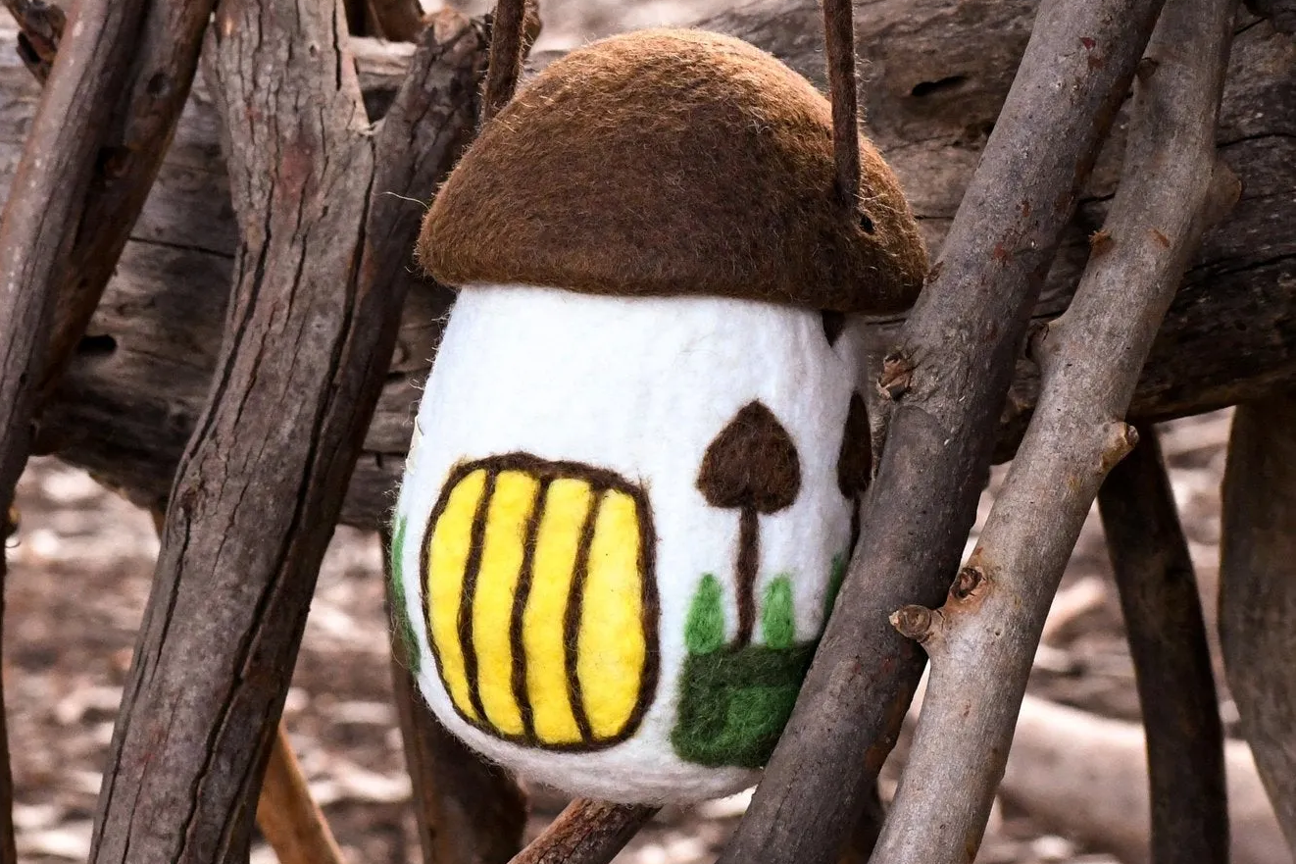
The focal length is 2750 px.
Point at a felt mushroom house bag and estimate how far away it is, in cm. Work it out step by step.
Location: (645, 418)
Endpoints: (586, 788), (704, 35)
Apparent size = sqrt((704 - 586)^2 + (788 - 35)^2) = 762 px
Real size: about 19.0 cm
Distance = focal length * real size / apparent size = 2750 * 19.0 / 762 = 68.6 cm
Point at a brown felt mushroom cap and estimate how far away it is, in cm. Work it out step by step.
Location: (674, 187)
Endpoints: (458, 165), (908, 209)
Apparent size = sqrt((908 - 458)^2 + (209 - 165)^2) = 452 px
Real size: about 11.3 cm
Distance = focal length * real size / apparent size = 2750 * 11.3 / 452 = 68.8 cm
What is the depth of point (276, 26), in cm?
90.9
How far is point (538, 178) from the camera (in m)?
0.687
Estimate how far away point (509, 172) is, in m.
0.695
